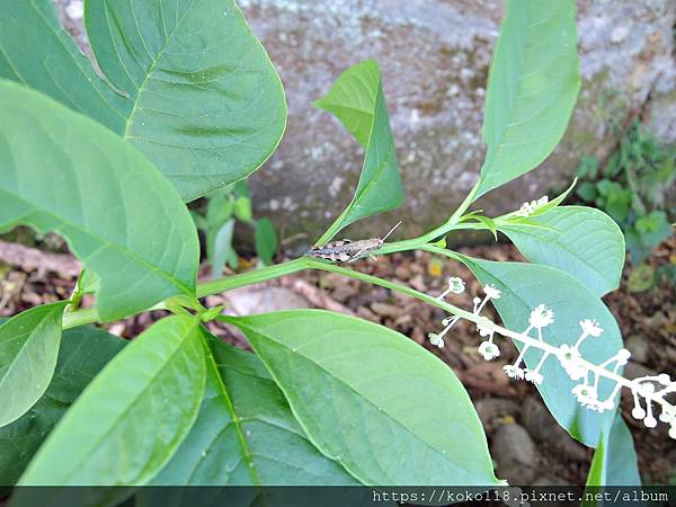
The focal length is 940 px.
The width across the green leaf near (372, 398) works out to 4.3 centimetres.
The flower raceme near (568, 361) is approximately 2.7 centimetres in width.
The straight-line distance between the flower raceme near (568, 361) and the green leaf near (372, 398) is 6.6 centimetres.
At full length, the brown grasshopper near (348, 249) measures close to 3.5 centimetres.
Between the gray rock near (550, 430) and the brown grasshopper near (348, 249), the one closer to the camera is the brown grasshopper.
